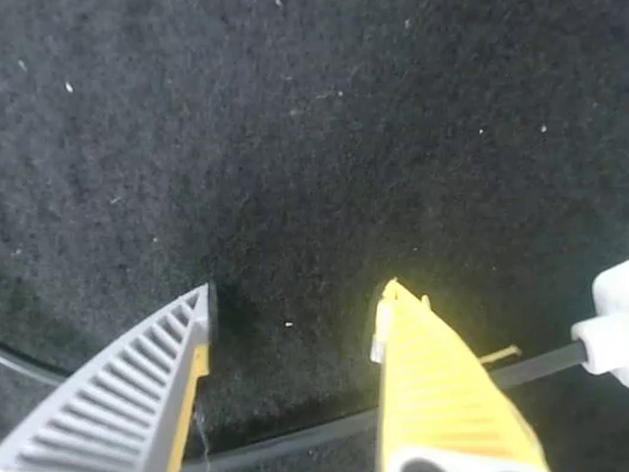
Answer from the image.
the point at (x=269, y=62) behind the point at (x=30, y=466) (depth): 42 mm
